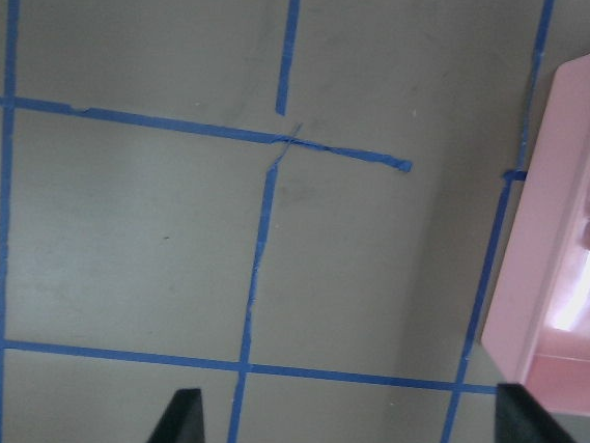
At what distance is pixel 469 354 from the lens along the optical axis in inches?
20.37

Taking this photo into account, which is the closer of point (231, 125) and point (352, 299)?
point (231, 125)

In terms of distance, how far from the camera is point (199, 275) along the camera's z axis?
1.589 feet

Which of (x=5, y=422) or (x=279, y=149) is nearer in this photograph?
(x=279, y=149)

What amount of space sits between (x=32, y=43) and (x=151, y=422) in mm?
390

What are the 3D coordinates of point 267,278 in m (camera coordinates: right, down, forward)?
(-0.028, 0.058, 0.488)

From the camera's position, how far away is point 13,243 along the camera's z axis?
46.9 centimetres

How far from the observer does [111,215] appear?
0.468 metres

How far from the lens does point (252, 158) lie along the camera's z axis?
462 mm

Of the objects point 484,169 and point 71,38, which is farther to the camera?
point 484,169

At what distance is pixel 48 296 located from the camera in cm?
48.2

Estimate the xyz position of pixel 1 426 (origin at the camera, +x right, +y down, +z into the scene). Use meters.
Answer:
(-0.308, 0.216, 0.511)

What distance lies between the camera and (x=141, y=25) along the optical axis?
43.3 cm

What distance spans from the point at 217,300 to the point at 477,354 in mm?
286

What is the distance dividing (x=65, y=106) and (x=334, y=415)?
413 millimetres

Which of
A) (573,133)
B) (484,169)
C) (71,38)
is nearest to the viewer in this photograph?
(573,133)

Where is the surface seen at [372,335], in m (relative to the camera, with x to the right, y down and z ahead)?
(0.082, 0.121, 0.507)

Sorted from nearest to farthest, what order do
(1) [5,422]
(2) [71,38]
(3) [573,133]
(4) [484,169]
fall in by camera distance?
(3) [573,133] → (2) [71,38] → (4) [484,169] → (1) [5,422]

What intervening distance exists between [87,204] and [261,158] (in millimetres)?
172

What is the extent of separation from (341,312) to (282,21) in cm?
28.9

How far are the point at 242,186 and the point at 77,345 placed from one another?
0.236m

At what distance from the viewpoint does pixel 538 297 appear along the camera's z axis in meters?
0.413

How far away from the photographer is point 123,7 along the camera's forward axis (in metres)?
0.429
